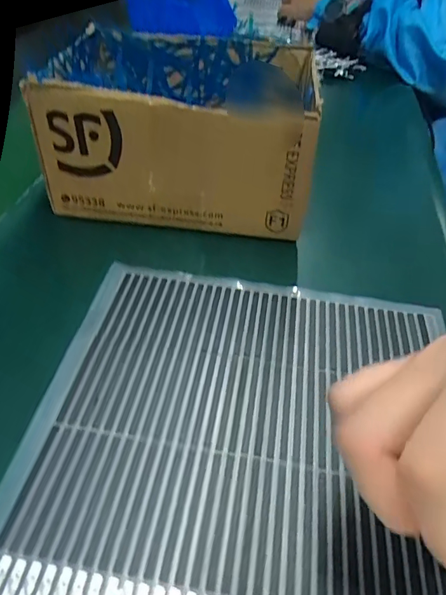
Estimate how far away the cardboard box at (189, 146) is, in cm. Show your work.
Endpoints: (21, 92), (320, 124)
Real span ≈ 25.3 cm
Span in pixels = √((320 − 21)² + (124 − 92)²) = 301 px
Focal length ≈ 470 px
Distance = focal length × real span ÷ span in pixels = 470 × 25.3 ÷ 301 = 39.5 cm
